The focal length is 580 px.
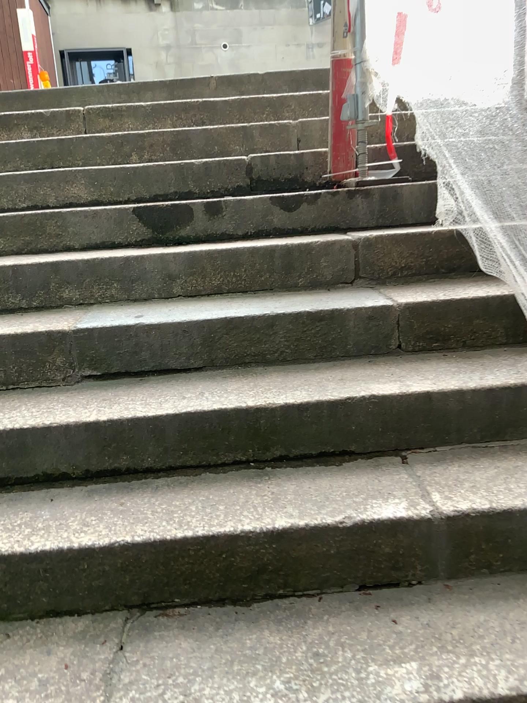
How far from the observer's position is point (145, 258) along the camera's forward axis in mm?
2121

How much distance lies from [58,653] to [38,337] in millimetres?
955

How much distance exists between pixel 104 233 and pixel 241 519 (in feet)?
4.89

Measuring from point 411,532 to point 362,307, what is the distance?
770 millimetres

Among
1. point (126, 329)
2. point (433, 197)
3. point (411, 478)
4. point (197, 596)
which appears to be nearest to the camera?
point (197, 596)

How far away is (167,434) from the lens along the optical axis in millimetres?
1558

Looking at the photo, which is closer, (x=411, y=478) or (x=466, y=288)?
(x=411, y=478)

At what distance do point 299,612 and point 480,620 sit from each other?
369mm

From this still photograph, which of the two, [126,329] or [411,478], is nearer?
[411,478]

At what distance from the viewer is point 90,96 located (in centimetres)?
331

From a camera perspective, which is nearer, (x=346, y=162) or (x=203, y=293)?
(x=203, y=293)

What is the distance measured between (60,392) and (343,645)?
41.6 inches

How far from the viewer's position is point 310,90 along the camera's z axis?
3.27 m

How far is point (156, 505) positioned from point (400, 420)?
0.68 m

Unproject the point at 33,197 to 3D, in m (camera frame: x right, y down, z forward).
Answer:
(-1.02, -0.65, 2.60)

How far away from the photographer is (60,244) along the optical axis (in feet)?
7.70

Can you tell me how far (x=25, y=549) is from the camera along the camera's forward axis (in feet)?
4.22

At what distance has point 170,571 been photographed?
1304mm

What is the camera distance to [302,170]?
8.88ft

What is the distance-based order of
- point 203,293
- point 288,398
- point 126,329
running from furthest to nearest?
point 203,293
point 126,329
point 288,398

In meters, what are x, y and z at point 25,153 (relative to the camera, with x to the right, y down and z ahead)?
(-1.16, -0.92, 2.83)

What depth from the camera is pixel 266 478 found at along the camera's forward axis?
150cm

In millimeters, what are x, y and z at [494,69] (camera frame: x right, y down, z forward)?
(634, -752, 1591)
